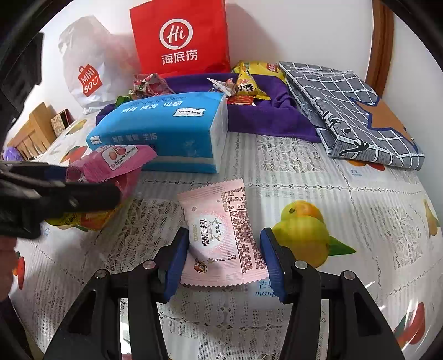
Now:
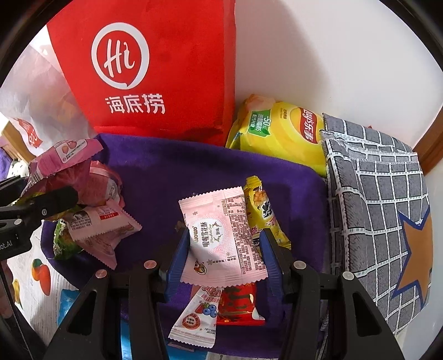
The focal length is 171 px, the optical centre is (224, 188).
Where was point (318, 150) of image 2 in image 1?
[279, 74]
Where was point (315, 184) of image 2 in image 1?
[276, 78]
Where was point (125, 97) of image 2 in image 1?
[175, 54]
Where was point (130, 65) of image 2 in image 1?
[182, 37]
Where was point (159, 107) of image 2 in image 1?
[194, 56]
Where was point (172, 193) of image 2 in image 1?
hidden
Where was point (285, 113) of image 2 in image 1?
[257, 63]
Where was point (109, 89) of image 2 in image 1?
[166, 49]
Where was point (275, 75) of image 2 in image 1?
[250, 49]
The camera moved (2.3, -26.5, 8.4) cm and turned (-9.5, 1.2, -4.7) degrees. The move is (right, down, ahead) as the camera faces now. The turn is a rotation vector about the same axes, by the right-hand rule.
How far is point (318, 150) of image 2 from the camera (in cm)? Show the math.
In image 1: (279, 74)
Lens distortion: too large to triangulate
Depth: about 20.4 cm
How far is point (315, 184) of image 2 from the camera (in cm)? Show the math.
In image 1: (276, 78)
Lens distortion: too large to triangulate
Depth: about 17.4 cm
